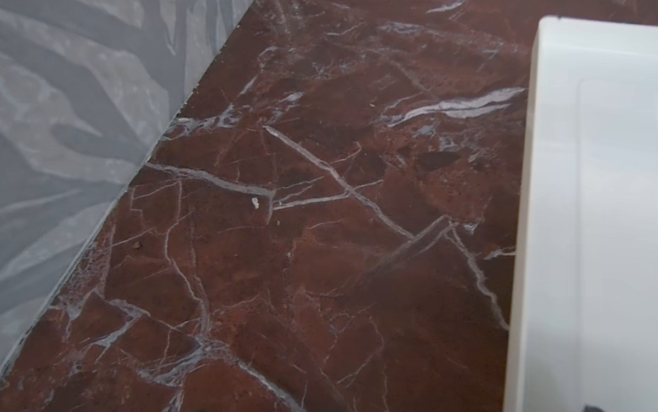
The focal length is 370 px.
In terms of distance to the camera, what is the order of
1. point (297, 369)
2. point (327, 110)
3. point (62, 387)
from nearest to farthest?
point (297, 369) → point (62, 387) → point (327, 110)

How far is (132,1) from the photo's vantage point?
34.5cm

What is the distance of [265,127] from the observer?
0.29 m

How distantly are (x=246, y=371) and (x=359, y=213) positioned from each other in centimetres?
10.2

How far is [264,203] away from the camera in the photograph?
251 millimetres

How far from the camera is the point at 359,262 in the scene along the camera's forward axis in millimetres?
212

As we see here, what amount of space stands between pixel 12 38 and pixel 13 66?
0.02 meters

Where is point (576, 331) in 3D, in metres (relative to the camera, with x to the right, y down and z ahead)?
(0.070, 0.033, 0.093)

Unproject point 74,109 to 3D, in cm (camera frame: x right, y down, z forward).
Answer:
(-18.6, -6.7, 31.8)

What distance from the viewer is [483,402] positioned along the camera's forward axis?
0.16 metres

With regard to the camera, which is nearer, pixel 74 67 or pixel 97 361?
pixel 97 361

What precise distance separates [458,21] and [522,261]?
25.8 cm

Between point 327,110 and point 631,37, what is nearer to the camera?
point 631,37

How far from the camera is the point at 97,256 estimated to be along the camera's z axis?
26.1 centimetres

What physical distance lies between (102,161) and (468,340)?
0.32m

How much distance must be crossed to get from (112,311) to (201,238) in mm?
61

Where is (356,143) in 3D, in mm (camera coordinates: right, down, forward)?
(21, -40, 259)

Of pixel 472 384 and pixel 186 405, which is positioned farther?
pixel 186 405

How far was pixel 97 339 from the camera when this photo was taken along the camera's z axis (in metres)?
0.23

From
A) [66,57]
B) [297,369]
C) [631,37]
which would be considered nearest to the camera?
[631,37]

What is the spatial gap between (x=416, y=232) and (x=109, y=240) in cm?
19.8

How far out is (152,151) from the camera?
0.988 feet

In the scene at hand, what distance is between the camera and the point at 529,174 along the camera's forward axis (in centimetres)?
11.6
